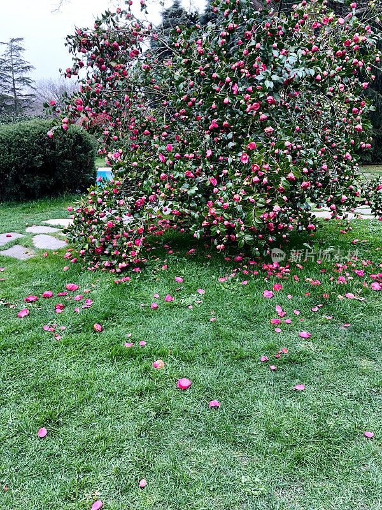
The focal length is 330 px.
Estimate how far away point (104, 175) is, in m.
8.039
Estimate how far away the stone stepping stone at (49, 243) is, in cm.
372.6
